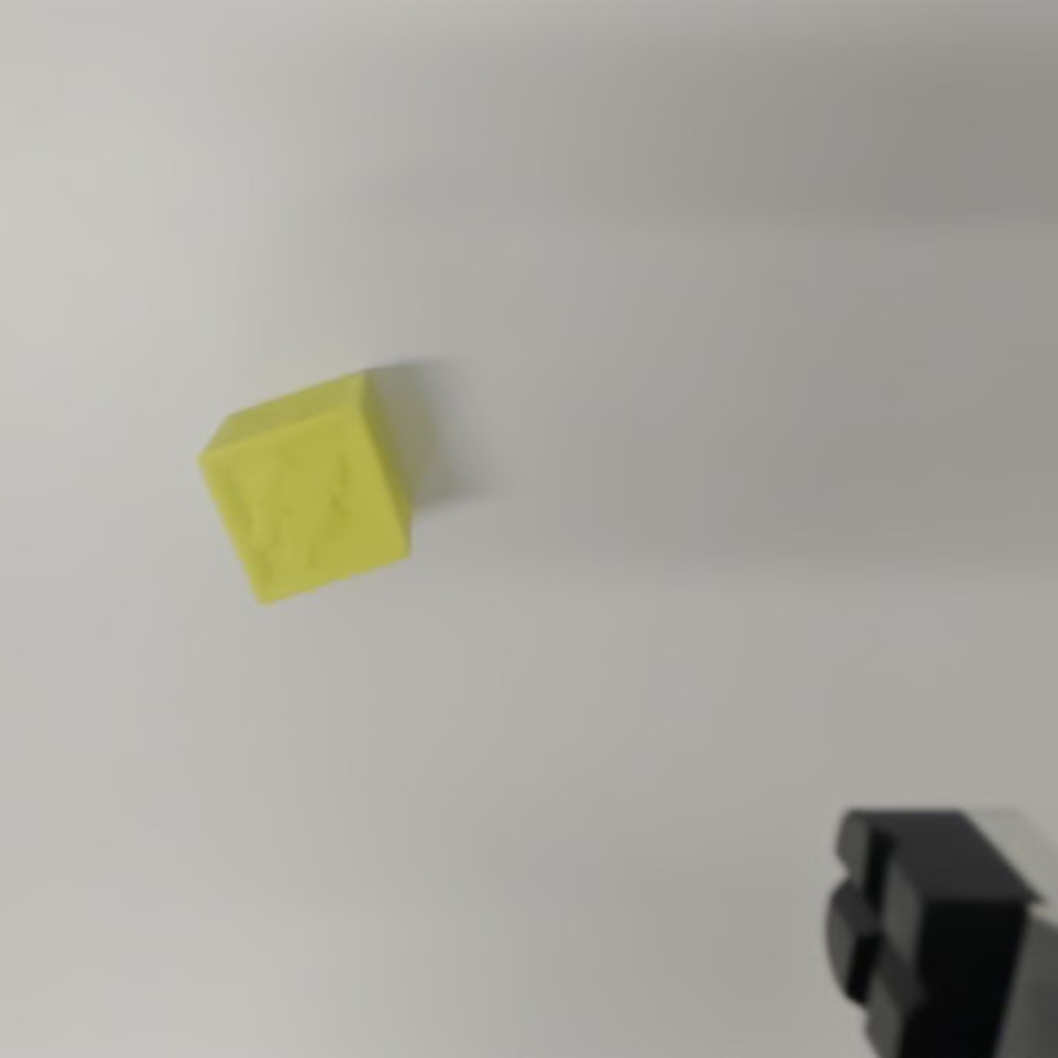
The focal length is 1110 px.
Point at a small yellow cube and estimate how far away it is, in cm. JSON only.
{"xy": [303, 474], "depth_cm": 35.0}
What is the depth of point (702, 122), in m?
0.36
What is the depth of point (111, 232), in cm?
38.5
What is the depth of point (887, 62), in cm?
35.7
